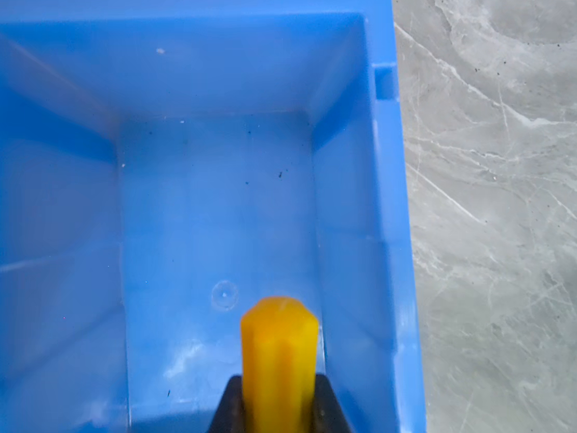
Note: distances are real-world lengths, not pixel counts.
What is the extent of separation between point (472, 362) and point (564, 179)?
0.140 metres

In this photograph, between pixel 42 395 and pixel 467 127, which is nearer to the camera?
pixel 42 395

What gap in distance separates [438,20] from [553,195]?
0.145m

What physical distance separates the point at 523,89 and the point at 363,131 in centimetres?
19.1

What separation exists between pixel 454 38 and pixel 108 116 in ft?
0.789

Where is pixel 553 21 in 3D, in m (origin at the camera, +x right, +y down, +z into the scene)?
(0.197, -0.135, 0.255)

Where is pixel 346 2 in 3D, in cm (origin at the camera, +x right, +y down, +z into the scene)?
(2.1, -7.4, 12.5)

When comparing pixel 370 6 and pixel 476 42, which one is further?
pixel 476 42

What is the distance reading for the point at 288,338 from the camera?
7.5 cm

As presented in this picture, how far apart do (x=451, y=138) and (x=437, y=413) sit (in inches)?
7.01

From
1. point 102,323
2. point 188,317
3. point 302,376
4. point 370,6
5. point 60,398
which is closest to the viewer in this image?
point 302,376

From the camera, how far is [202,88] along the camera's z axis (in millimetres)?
181

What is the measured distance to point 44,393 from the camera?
0.139m

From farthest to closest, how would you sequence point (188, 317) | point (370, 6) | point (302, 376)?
point (188, 317) → point (370, 6) → point (302, 376)

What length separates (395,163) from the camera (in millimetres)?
128

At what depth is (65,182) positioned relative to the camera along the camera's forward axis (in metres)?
0.159

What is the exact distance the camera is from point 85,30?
12.2cm

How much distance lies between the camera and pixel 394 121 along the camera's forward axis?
0.418ft

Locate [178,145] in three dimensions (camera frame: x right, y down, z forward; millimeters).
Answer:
(-72, -44, 224)

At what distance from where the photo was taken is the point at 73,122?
167mm

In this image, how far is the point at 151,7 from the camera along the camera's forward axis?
11.8cm

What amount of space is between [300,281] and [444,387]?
122mm

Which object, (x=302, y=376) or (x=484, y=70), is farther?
(x=484, y=70)
